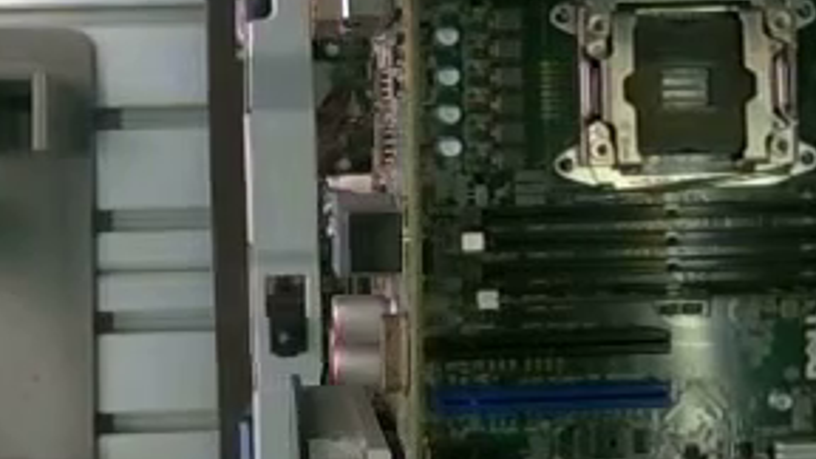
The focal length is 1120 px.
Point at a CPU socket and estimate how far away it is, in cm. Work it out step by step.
Location: (687, 72)
Endpoints: (583, 90), (796, 85)
Apparent size = sqrt((796 - 583)**2 + (90 - 85)**2) = 213 px
Physical size ~ 8.2 cm
Depth = focal length * physical size / apparent size = 1120 * 8.2 / 213 = 43.1 cm
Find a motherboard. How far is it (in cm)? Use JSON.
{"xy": [718, 168], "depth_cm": 42.3}
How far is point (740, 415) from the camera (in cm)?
42.9
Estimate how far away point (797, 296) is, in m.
0.428
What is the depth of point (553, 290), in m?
0.424
